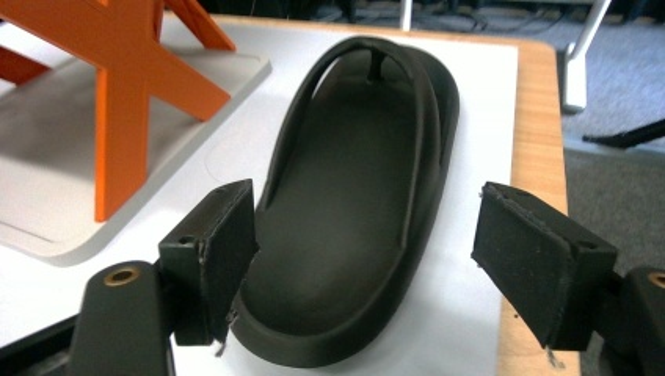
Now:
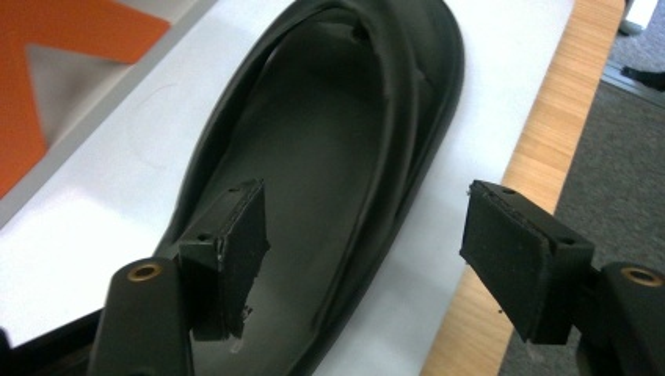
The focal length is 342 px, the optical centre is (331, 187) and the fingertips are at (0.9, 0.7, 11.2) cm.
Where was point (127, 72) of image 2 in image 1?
[203, 126]
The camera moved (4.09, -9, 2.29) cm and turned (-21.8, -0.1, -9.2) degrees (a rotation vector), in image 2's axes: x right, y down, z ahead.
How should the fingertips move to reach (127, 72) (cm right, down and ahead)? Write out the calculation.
Match in image 1: (203, 126)
Lens distortion: small
With the camera's turn undone = (203, 126) rotated by (21.8, 0.1, 9.2) degrees = (207, -50)
Parallax in y = -50 - 72 = -122 px
Pixels from centre = -50 - 187 = -237 px
Depth = (focal length * move down - pixels from centre * move ahead) / parallax = (342 * (-9) - (-237) * 2.29) / (-122) = (-3078 - (-542.73)) / (-122) = -2535.27 / (-122) = 20.8 cm
Right of the camera = (x - centre x) * depth / focal length = (127 - 331) * 20.8 / 342 = -12.4 cm
Down from the camera = (y - centre y) * depth / focal length = (72 - 187) * 20.8 / 342 = -7.0 cm
From the fingertips = (right, down, depth) - fingertips = (-12.4, -7.0, 20.8) - (0.9, 0.7, 11.2) = (-13.3, -7.7, 9.6) cm
Would closing now pinch that exact spot? no
